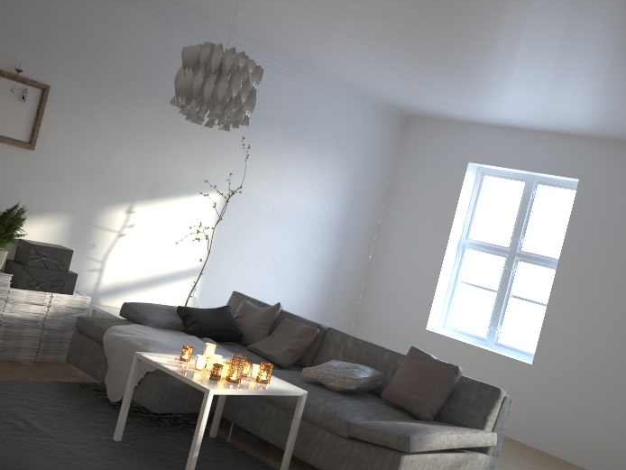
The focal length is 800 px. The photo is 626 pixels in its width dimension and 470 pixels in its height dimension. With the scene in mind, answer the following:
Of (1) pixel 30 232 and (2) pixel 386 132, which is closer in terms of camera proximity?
(1) pixel 30 232

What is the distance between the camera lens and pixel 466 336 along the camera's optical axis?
7791 millimetres

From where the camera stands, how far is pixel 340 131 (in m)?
7.86

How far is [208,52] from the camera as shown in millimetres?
3322

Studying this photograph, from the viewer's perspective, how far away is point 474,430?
4.63 metres

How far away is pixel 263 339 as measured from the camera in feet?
19.2

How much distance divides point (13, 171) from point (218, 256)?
1986mm

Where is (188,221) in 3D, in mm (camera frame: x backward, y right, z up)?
(-6782, -1044, 113)

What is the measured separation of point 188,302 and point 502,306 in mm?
3021

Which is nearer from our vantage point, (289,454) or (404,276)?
(289,454)

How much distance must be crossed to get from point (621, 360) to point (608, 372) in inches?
5.8

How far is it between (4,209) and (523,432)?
463 centimetres

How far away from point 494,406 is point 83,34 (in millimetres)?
3835

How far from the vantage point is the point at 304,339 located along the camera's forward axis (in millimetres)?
5681

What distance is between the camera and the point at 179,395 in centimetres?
496

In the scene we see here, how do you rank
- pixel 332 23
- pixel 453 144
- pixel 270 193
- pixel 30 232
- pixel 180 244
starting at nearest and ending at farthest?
1. pixel 332 23
2. pixel 30 232
3. pixel 180 244
4. pixel 270 193
5. pixel 453 144

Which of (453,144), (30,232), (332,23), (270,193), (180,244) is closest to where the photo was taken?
(332,23)

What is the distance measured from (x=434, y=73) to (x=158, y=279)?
279 centimetres

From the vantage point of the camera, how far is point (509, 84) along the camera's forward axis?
230 inches

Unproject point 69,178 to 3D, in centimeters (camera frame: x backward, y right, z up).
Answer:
(-597, -177, 42)

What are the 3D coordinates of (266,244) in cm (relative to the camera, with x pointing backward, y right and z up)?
(-745, -43, -8)

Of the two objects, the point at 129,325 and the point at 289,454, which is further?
the point at 129,325

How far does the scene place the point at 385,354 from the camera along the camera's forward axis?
537cm
